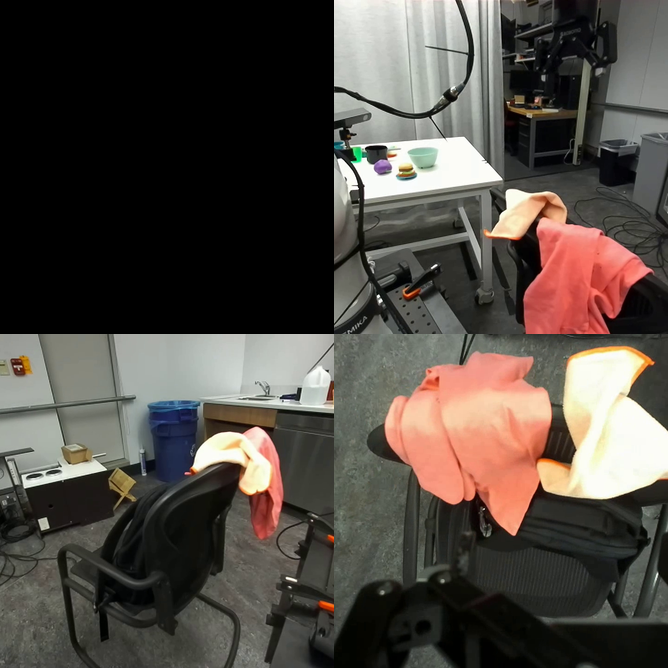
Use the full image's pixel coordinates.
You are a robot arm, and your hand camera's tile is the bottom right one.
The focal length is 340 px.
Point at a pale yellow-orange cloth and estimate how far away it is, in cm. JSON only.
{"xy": [618, 445], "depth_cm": 37.8}
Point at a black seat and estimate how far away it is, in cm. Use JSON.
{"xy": [535, 575], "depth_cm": 101.3}
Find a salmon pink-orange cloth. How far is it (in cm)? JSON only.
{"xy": [488, 427], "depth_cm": 38.5}
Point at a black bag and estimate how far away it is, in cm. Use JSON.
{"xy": [586, 524], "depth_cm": 53.5}
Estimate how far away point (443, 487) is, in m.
0.483
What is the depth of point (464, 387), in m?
0.383
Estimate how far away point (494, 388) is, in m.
0.375
